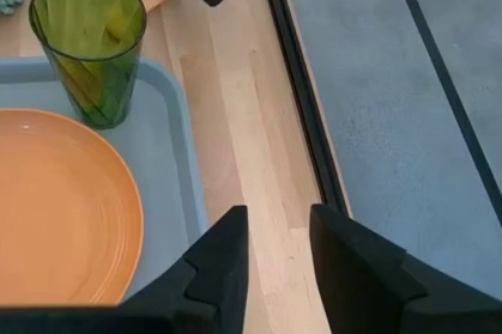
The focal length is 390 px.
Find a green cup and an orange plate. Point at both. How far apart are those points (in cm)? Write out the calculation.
Green cup: pixel (86, 7), depth ≈ 34.7 cm
Orange plate: pixel (1, 218), depth ≈ 38.0 cm
Offset across the image ≈ 21.7 cm
Depth offset = 38.0 - 34.7 = 3.3 cm
Total distance = √(offset across the image² + depth offset²) = √(21.7² + 3.3²) = 21.9 cm
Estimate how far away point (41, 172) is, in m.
0.40
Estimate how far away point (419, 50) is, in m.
1.75
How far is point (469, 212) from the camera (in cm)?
150.3
